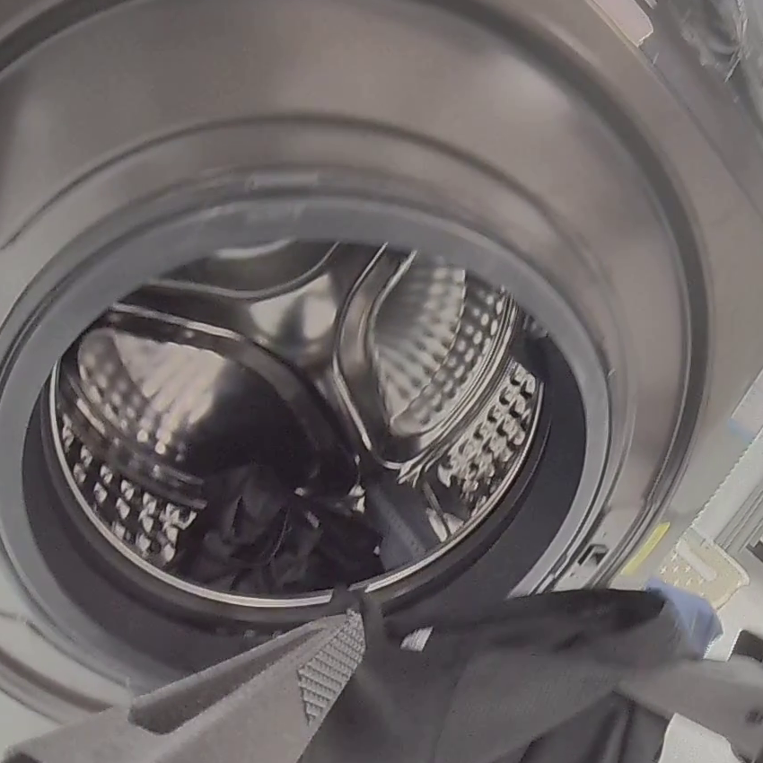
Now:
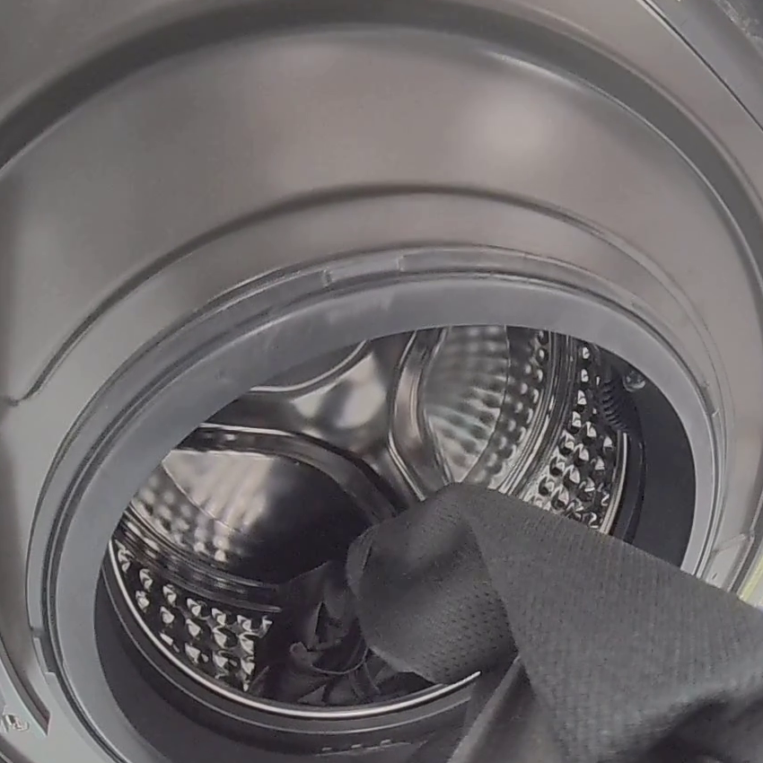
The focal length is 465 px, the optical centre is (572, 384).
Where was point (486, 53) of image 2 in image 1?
[424, 14]
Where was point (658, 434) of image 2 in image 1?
[561, 386]
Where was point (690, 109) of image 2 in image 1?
[615, 85]
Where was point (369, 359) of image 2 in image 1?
[324, 279]
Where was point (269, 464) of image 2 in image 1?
[222, 366]
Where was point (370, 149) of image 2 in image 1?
[312, 84]
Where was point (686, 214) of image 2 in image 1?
[602, 182]
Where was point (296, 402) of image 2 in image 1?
[252, 309]
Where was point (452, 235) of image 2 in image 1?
[371, 165]
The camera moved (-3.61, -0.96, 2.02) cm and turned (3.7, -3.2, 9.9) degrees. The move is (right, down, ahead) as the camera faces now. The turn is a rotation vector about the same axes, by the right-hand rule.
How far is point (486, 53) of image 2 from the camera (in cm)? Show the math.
Match in image 1: (424, 14)
Lens distortion: too large to triangulate
Depth ≈ 11.2 cm
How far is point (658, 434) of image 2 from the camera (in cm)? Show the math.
Match in image 1: (561, 386)
Lens distortion: small
Corrected for the turn = (561, 386) rotated by (-3.7, 3.2, -9.9) degrees = (590, 416)
Parallax in x = 590 − 658 = -68 px
Pixels from centre = 590 − 572 = 18 px
Depth = (focal length × move right − pixels from centre × move ahead) ÷ parallax = (465 × (-3.61) − 18 × 2.02) ÷ (-68) = (-1678.65 − 36.36) ÷ (-68) = -1715.01 ÷ (-68) = 25.2 cm
